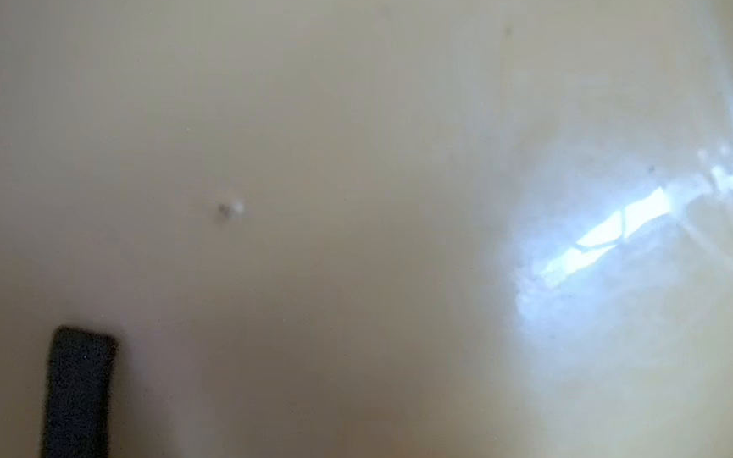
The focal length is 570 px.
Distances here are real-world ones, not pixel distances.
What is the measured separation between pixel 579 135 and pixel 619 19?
0.52 inches

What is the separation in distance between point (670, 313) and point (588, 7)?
0.144 ft

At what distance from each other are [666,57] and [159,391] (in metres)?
0.083

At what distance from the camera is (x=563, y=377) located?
89 mm

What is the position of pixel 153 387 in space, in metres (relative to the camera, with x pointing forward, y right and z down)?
(0.086, -0.033, 0.023)

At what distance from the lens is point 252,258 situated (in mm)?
81

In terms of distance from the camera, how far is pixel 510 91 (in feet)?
0.249

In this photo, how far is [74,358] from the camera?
82 millimetres

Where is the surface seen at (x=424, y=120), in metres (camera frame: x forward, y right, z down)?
(0.077, 0.008, -0.013)

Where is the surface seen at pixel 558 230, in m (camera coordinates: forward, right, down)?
(0.082, 0.028, 0.001)

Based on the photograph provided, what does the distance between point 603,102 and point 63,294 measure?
7.8 centimetres

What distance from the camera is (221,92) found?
75 mm

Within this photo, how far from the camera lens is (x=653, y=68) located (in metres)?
0.076

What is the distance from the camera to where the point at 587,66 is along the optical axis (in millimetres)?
76

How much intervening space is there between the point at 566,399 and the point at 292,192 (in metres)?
0.054

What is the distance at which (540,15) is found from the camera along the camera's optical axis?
74 mm

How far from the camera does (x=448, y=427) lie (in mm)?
91

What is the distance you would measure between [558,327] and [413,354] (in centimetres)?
2.3
